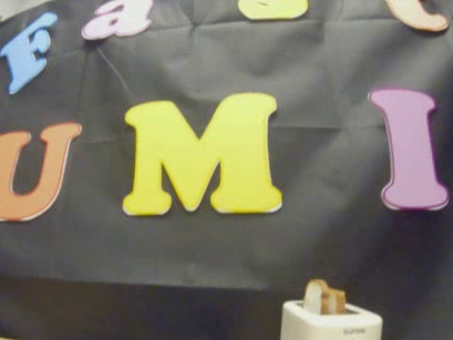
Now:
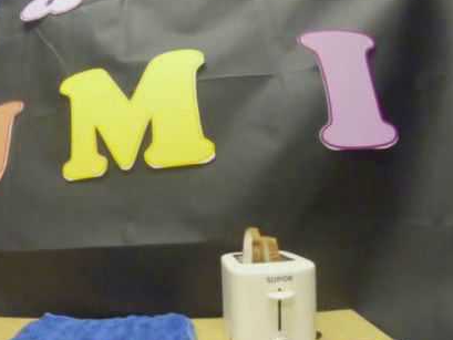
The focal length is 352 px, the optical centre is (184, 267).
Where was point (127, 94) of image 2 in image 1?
[197, 133]
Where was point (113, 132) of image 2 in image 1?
[180, 170]
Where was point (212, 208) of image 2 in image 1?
[275, 257]
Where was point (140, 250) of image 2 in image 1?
[199, 290]
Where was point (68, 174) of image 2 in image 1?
[128, 207]
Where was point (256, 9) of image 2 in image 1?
[324, 57]
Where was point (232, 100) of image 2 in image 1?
[300, 150]
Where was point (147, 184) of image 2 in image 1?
[211, 227]
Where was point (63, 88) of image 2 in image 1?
[129, 117]
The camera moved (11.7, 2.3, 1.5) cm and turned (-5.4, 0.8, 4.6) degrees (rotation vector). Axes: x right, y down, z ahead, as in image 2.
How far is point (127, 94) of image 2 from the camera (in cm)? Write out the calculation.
Same point in image 1: (197, 133)
Lens distortion: too large to triangulate
Depth ≈ 72.2 cm
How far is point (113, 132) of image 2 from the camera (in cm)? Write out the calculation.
Same point in image 1: (180, 170)
Lens distortion: too large to triangulate
Depth ≈ 74.1 cm
